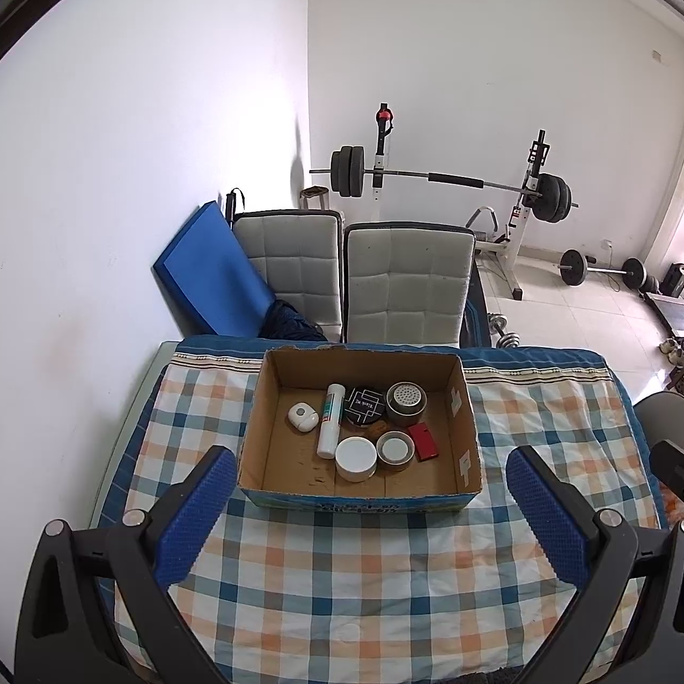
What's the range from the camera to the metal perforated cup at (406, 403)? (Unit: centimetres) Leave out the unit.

55.2

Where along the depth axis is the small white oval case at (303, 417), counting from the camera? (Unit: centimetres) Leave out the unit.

56.4

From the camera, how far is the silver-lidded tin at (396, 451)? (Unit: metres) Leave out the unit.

0.529

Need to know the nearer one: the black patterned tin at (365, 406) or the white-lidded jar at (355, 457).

white-lidded jar

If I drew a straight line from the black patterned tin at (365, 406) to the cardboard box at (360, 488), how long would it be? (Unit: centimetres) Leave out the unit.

14.8

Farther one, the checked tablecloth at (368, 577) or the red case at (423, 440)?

red case

